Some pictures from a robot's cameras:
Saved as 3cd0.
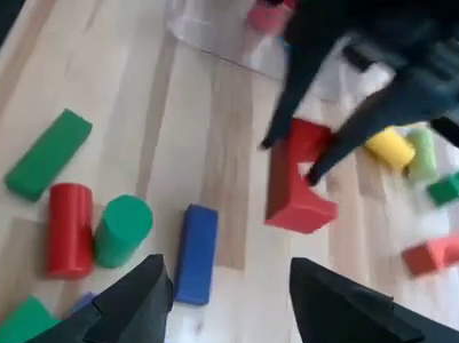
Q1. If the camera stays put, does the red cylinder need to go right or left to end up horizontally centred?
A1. right

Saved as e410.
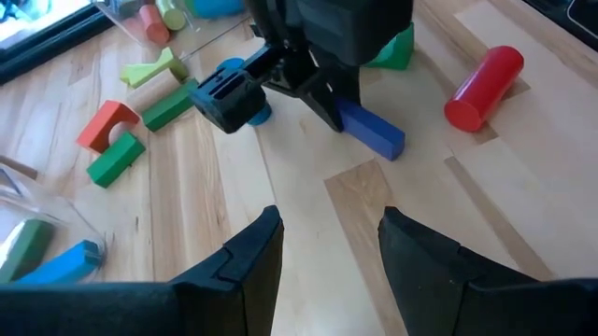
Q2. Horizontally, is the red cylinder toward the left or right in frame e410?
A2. right

